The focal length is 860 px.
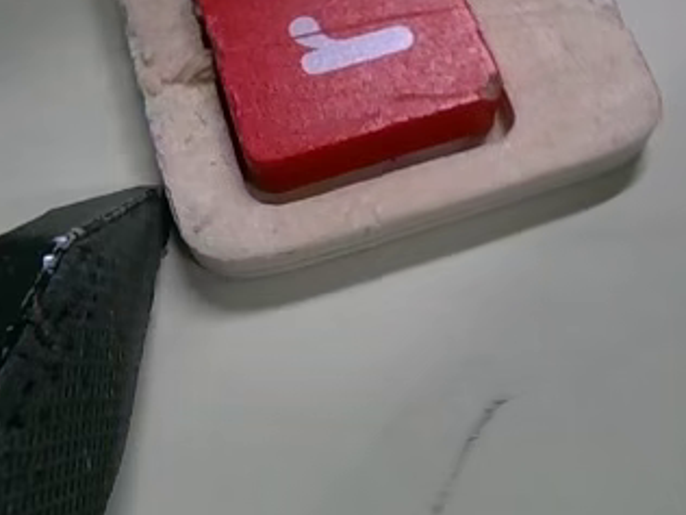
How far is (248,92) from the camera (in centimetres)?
9.9

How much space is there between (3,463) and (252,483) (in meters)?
0.04

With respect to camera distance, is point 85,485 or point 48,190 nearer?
point 85,485

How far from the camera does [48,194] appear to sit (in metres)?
0.11

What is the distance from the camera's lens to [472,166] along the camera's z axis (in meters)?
0.10

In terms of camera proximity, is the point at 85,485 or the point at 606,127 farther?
the point at 606,127

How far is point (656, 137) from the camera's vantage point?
0.358ft

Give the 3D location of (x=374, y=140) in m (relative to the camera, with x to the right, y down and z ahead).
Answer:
(0.004, -0.014, 0.098)

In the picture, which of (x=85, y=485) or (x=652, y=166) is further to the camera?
(x=652, y=166)

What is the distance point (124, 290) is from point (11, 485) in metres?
0.03

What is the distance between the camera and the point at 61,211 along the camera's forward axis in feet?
0.29

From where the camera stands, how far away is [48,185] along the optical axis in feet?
0.35

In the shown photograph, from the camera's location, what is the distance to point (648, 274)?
104mm

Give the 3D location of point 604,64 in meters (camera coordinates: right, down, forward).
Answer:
(0.032, -0.024, 0.104)

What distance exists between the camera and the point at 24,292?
72 mm

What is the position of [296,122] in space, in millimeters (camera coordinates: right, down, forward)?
(-5, -15, 97)

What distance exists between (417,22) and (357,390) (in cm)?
4.4

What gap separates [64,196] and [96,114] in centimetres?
1.2

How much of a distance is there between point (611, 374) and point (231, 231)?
1.85 inches

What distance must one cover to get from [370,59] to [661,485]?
5.8cm

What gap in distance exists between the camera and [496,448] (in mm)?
98
